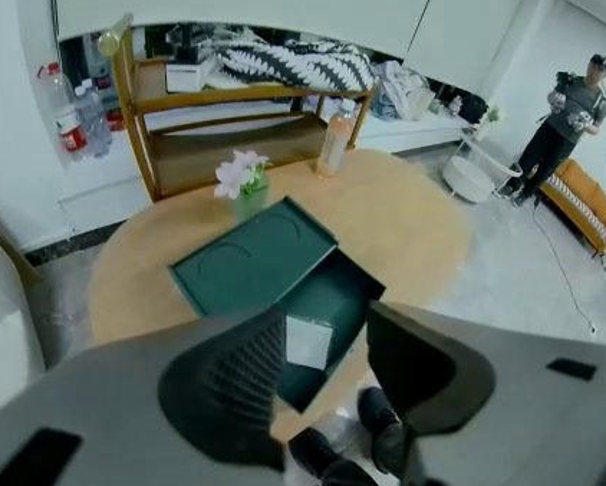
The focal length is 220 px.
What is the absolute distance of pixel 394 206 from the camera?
587 mm

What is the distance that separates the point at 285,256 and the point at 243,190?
14.2 cm

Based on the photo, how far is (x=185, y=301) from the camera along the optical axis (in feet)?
1.174

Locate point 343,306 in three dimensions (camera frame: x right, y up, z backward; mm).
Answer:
(75, -122, -406)

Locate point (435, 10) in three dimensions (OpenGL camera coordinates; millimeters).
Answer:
(822, 1433, -718)

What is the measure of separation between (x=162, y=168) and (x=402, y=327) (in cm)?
65.2

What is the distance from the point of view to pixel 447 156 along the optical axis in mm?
1952

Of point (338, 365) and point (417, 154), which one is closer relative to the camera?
point (338, 365)

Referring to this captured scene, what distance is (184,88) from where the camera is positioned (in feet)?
1.074

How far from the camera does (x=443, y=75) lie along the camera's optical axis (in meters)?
1.271

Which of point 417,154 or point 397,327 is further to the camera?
point 417,154

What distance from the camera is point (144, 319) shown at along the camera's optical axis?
32.4 centimetres

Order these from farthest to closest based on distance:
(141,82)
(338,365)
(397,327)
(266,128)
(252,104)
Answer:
1. (252,104)
2. (266,128)
3. (141,82)
4. (338,365)
5. (397,327)

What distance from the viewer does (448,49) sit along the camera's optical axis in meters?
1.039

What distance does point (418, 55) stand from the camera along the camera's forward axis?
1002mm

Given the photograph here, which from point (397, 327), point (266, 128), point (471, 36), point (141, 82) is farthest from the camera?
point (471, 36)

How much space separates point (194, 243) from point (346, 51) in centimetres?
64.9

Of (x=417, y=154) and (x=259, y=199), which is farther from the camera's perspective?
(x=417, y=154)

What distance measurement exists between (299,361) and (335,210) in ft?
1.136

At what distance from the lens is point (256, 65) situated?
36.2 centimetres

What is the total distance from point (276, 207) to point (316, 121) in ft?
1.994

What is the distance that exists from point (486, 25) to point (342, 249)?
247.5 centimetres

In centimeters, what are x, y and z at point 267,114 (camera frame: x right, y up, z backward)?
(-14.8, 49.4, -74.5)
